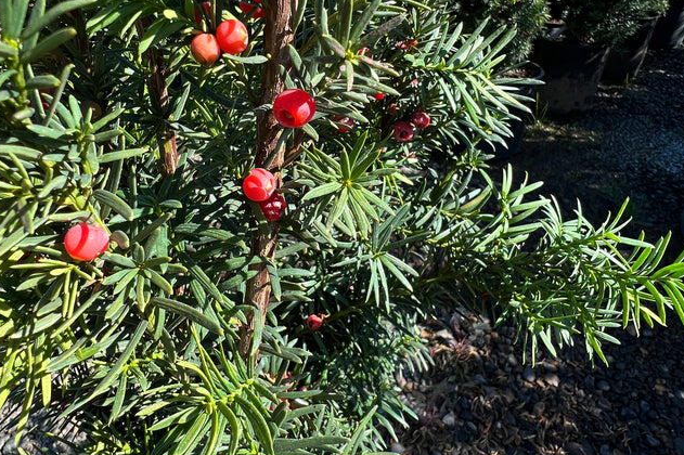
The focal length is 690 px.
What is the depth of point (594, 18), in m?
2.318
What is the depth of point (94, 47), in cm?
68.0
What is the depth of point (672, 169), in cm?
210.3
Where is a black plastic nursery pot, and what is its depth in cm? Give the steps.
Location: (569, 74)
Edges: (565, 114), (572, 42)
Size in the image = √((572 - 565)² + (114 - 42)²) = 72 px
Physical size ≈ 25.0 cm
Distance = focal length × physical size / size in the image = 690 × 25.0 / 72 = 239.6 cm
